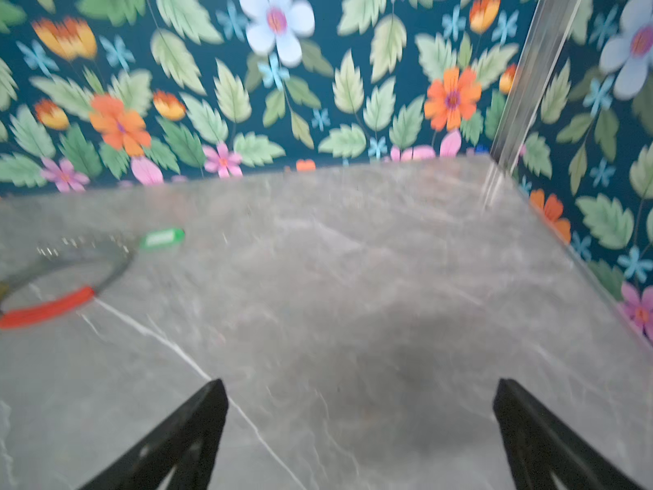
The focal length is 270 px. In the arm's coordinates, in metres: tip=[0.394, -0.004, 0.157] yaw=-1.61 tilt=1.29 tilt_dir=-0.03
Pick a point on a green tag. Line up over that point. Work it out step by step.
Green tag: pixel (161, 239)
Going straight down, the gripper lands at: (369, 473)
Gap right in the picture: about -0.253 m
Gap up in the picture: about 0.216 m
Picture right, in the arm's axes = (cos(yaw), sin(yaw)) = (cos(-1.61), sin(-1.61)) = (-0.039, -0.999)
Picture up, in the arm's axes = (-sin(yaw), cos(yaw)) = (0.999, -0.039)
Move = gap right * picture right + gap up * picture up = -0.253 * (-0.039, -0.999) + 0.216 * (0.999, -0.039) = (0.226, 0.244) m
Target = tip + move = (0.394, -0.004) + (0.226, 0.244) = (0.620, 0.240) m
Length of the move = sqrt(0.226^2 + 0.244^2) = 0.333 m
Lined up before moving (within 0.02 m)? 0.333 >= 0.02, so no
